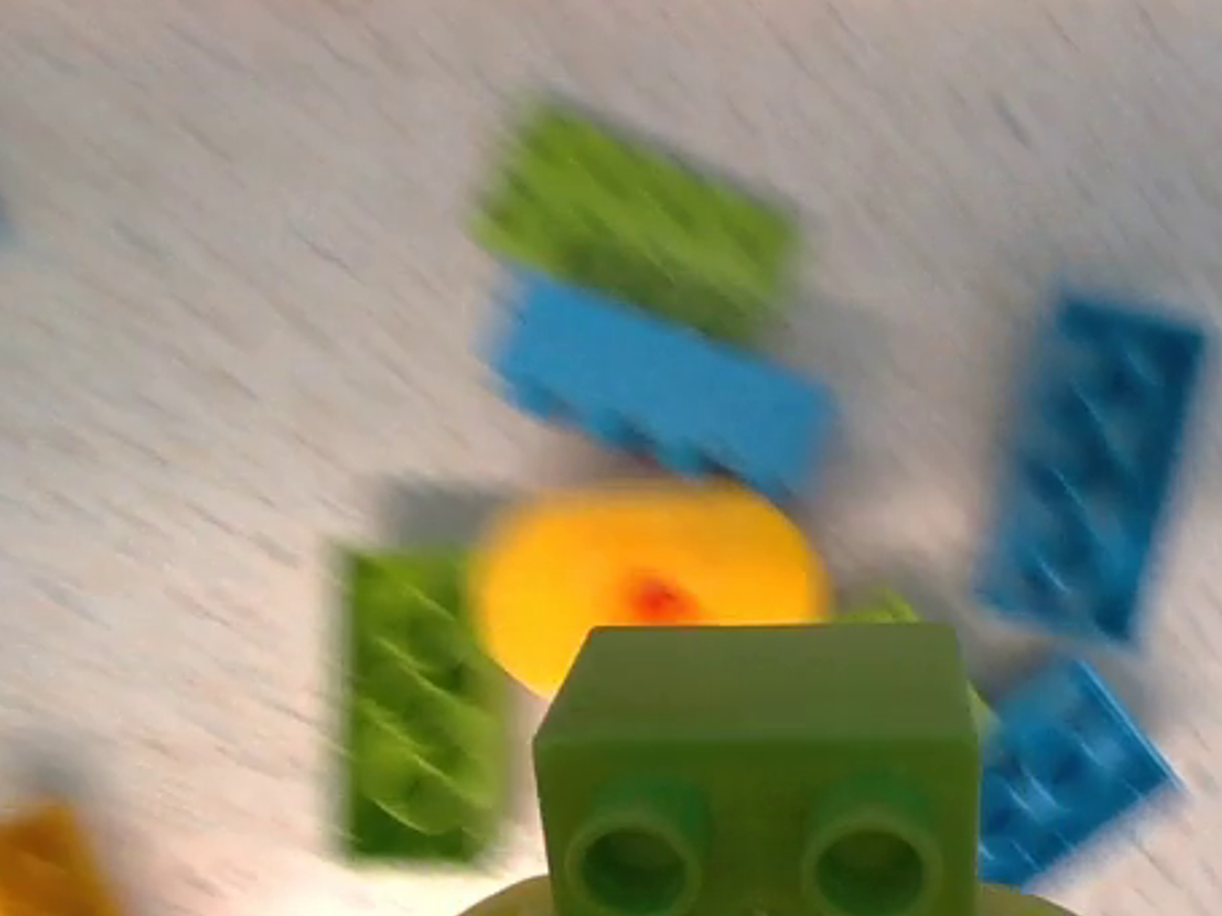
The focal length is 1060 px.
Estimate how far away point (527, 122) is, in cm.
22.1
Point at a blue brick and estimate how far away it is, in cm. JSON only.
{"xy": [1113, 388], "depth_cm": 19.9}
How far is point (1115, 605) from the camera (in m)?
0.198
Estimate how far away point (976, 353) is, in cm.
22.0
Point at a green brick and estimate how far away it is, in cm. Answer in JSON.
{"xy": [758, 791], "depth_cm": 7.2}
